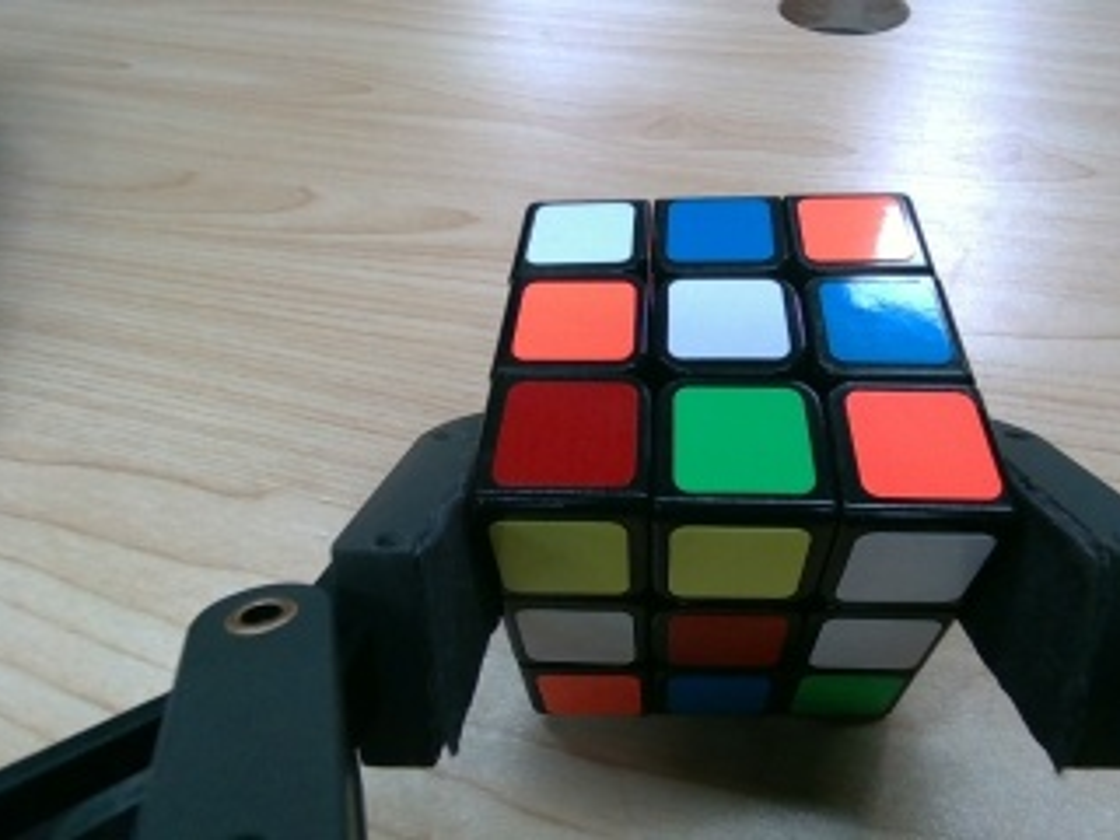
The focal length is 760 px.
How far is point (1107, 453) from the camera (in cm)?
15.0
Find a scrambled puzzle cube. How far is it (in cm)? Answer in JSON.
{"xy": [733, 446], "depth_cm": 7.4}
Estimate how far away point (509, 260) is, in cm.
19.5
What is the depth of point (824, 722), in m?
0.118
